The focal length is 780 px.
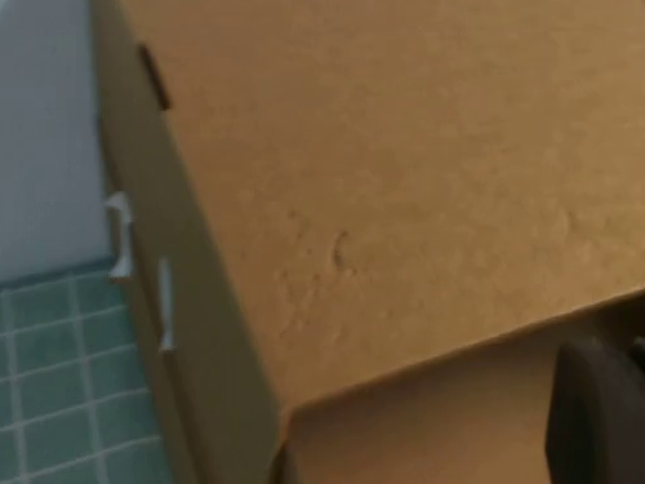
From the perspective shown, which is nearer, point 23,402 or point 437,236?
point 437,236

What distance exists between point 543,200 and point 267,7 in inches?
6.99

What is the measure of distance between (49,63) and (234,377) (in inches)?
11.98

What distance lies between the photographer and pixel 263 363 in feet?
0.83

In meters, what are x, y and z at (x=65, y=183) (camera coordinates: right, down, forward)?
(-0.189, -0.043, 0.574)

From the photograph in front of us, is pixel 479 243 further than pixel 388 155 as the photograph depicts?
No

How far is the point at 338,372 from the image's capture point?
25.2 centimetres

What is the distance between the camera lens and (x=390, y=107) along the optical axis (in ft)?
1.17

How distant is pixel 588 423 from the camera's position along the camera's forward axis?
0.10 metres

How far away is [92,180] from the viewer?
1.903 ft

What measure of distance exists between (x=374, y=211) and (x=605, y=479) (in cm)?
23.0

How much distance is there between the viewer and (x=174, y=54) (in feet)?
1.21

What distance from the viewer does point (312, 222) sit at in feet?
0.99

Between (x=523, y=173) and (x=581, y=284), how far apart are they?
2.53 inches

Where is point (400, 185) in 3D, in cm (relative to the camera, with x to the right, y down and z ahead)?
(3.2, -2.3, 32.0)

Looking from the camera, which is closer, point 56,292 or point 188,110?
point 188,110

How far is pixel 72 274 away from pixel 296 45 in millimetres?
336

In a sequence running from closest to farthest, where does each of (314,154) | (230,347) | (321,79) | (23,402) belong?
(230,347) < (314,154) < (321,79) < (23,402)

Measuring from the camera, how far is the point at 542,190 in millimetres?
324

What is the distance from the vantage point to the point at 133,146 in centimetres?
42.1

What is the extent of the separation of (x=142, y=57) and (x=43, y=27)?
0.516 ft

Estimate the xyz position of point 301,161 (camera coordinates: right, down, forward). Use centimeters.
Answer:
(-0.9, -3.4, 32.6)

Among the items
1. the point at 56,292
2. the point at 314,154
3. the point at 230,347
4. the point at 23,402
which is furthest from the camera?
the point at 56,292
